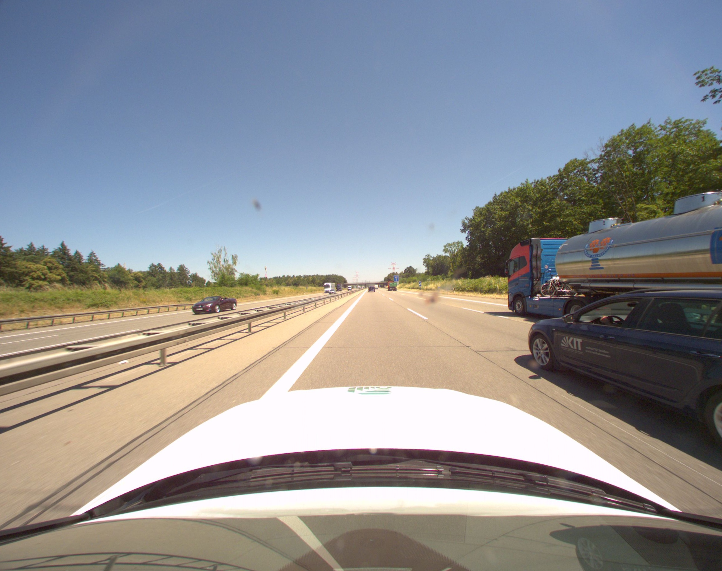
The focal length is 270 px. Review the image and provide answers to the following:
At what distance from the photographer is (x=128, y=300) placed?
1126 inches

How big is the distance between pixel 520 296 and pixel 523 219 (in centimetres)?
3614

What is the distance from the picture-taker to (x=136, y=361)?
5.94m

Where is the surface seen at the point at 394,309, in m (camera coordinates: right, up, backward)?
(1.88, -1.66, -17.66)

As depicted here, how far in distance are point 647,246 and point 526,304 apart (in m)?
5.78

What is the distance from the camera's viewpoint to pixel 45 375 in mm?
3243

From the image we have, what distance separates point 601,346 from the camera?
3.57 m

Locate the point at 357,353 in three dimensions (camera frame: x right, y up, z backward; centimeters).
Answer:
(-20, -157, -617)

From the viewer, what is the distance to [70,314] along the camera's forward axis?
71.7ft

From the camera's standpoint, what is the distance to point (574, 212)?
1239 inches

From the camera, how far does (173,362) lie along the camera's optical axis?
226 inches

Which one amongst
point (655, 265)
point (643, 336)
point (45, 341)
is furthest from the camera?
point (45, 341)

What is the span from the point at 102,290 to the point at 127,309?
236 inches

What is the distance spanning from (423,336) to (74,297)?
32.2 metres

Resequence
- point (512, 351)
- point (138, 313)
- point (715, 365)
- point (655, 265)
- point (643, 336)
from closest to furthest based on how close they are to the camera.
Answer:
point (715, 365) < point (643, 336) < point (512, 351) < point (655, 265) < point (138, 313)

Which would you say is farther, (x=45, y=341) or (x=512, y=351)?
(x=45, y=341)

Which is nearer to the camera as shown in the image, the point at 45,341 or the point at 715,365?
the point at 715,365

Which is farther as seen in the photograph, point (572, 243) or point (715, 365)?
point (572, 243)

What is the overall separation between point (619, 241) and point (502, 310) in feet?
27.2

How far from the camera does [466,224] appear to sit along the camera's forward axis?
66859mm

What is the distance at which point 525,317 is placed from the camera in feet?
40.8

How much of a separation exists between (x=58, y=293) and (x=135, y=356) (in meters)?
30.3

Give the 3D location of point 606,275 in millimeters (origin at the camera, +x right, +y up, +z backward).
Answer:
(7792, 278, -8753)
